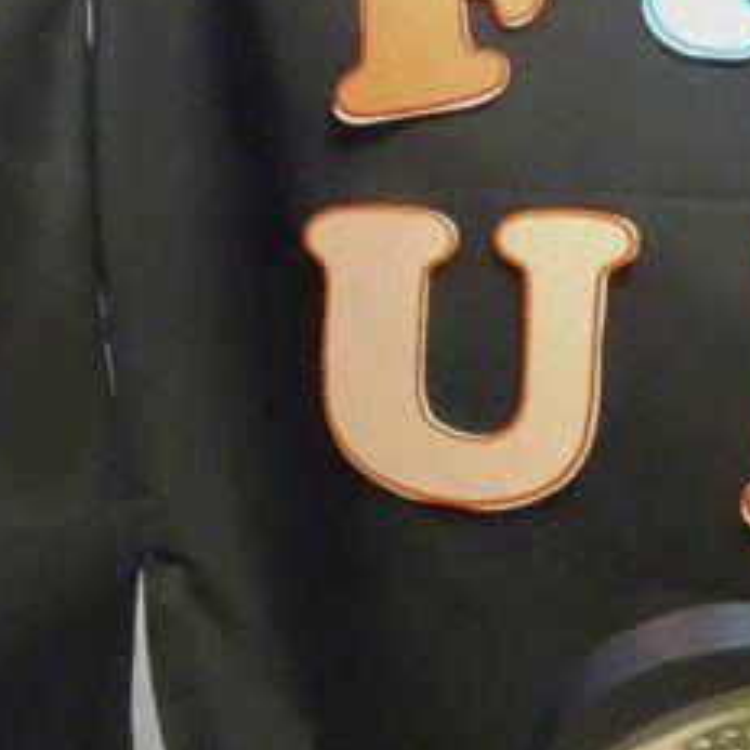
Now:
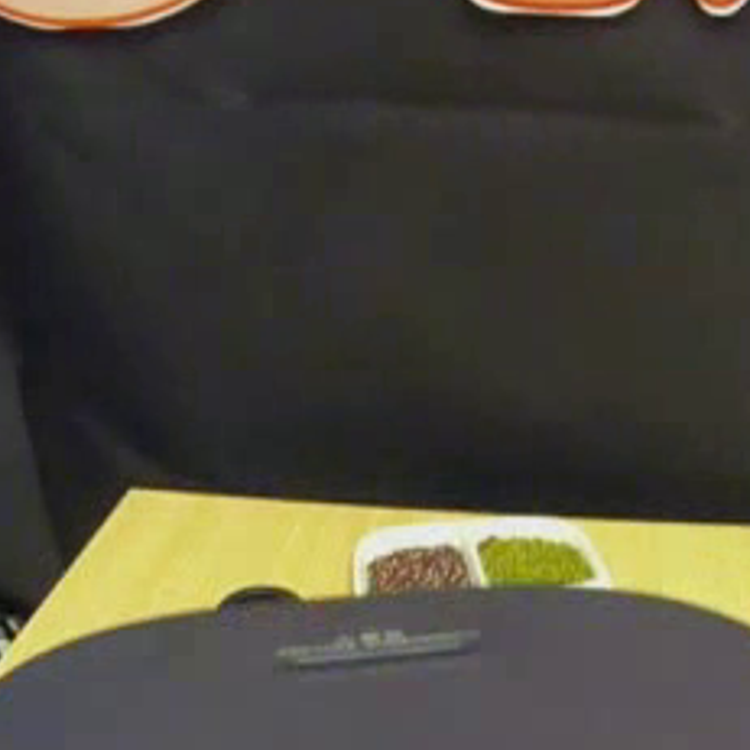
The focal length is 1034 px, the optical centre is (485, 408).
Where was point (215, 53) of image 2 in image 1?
[544, 532]
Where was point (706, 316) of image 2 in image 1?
out of view
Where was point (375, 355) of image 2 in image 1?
out of view
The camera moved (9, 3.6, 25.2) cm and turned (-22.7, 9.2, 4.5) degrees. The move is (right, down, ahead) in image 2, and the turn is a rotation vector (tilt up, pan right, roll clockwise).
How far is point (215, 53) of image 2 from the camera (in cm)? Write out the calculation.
Match in image 1: (544, 532)
Lens distortion: too large to triangulate
Depth by eye ≈ 65.3 cm
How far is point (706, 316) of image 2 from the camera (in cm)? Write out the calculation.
Match in image 1: out of view, so can't triangulate
Depth by eye ≈ 69.1 cm
